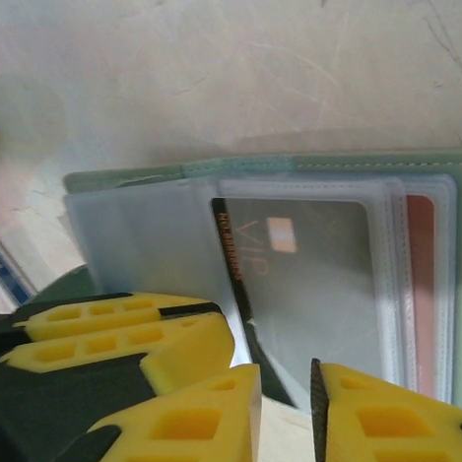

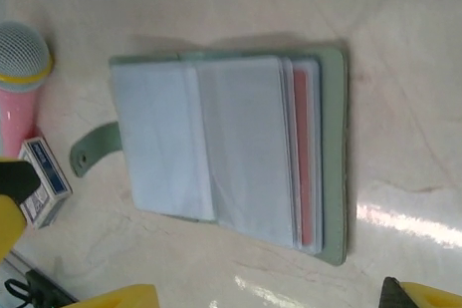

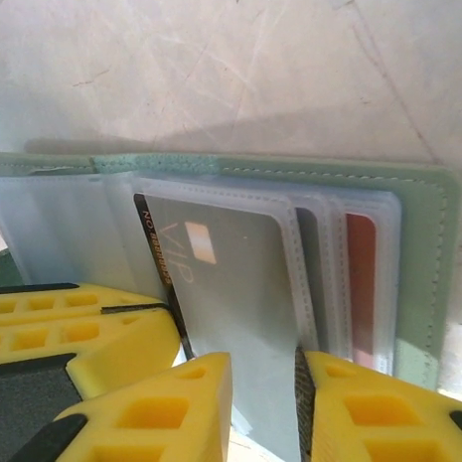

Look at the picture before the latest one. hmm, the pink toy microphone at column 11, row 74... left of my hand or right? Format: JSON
{"result": "left"}

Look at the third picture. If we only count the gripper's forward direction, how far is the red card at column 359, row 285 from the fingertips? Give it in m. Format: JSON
{"result_m": 0.012}

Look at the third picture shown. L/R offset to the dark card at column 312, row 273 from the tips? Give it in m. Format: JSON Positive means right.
{"right_m": 0.012}

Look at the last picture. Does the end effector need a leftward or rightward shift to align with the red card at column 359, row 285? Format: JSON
{"result": "right"}

